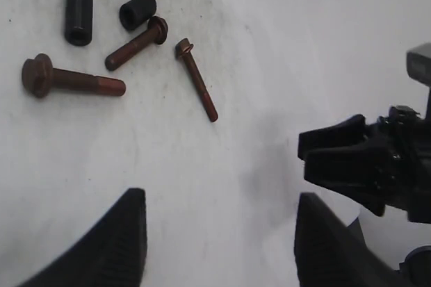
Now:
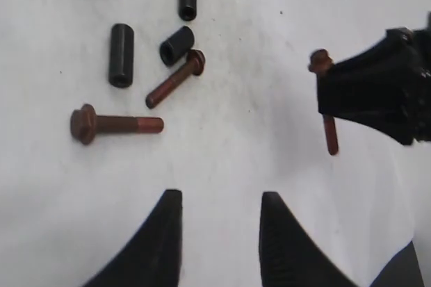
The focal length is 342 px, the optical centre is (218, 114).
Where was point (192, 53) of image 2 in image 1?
[155, 20]
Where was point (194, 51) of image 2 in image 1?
[157, 18]
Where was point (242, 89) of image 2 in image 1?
[204, 65]
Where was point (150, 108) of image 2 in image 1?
[110, 71]
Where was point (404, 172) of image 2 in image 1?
hidden
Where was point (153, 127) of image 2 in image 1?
[114, 90]
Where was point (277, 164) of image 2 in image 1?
[239, 141]
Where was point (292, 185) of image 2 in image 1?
[253, 163]
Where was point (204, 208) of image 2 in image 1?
[168, 178]
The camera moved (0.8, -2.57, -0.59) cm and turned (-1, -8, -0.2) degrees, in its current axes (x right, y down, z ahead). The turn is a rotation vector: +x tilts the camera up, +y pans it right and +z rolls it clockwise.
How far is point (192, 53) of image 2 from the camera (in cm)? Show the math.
Same point in image 1: (155, 20)
Lens distortion: small
With the camera's turn undone = (155, 20) rotated by (1, 8, 0.2) degrees = (204, 15)
Disparity in y = 15 - 53 = -38 px
Pixels from centre = 15 - 114 = -99 px
Depth = (focal length * move down - pixels from centre * move ahead) / disparity = (342 * (-2.57) - (-99) * (-0.59)) / (-38) = (-878.94 - 58.41) / (-38) = -937.35 / (-38) = 24.7 cm
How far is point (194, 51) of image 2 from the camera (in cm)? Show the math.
Same point in image 1: (157, 18)
Lens distortion: small
With the camera's turn undone = (157, 18) rotated by (1, 8, 0.2) degrees = (206, 13)
Disparity in y = 13 - 51 = -38 px
Pixels from centre = 13 - 114 = -101 px
Depth = (focal length * move down - pixels from centre * move ahead) / disparity = (342 * (-2.57) - (-101) * (-0.59)) / (-38) = (-878.94 - 59.59) / (-38) = -938.53 / (-38) = 24.7 cm
